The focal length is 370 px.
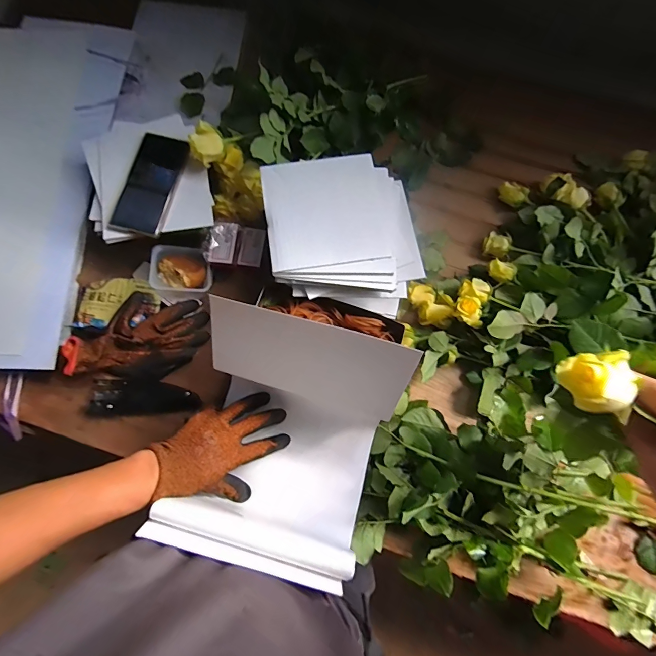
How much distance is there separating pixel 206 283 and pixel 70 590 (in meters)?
0.40

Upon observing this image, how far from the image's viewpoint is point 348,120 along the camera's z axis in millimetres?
598

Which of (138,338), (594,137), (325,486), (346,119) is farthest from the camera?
(594,137)

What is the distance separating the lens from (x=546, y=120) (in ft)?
2.17

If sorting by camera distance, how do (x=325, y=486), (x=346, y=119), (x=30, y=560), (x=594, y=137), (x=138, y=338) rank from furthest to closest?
(x=594, y=137)
(x=346, y=119)
(x=138, y=338)
(x=325, y=486)
(x=30, y=560)

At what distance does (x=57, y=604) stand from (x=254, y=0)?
910 mm

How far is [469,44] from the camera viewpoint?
0.66 m

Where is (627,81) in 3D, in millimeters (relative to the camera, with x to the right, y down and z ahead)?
(660, -546, 819)

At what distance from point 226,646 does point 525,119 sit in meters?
0.85

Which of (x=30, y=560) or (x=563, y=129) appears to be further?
(x=563, y=129)

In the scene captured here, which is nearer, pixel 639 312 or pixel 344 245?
pixel 344 245

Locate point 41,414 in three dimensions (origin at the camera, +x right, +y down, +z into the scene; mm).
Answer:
(-445, 133, 564)

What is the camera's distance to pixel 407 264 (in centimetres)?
51.7

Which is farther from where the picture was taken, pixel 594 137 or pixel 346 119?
pixel 594 137

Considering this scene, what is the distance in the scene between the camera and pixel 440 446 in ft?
1.70

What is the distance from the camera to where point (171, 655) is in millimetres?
252

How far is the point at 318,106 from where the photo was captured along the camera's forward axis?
0.57m

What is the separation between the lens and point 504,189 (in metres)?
0.65

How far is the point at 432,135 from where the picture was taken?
68.2 centimetres

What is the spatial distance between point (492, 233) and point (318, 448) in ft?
1.47

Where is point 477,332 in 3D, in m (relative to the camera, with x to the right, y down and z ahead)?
(0.228, 0.006, 0.572)

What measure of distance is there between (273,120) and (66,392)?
0.52 m

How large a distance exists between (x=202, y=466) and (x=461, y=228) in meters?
0.54
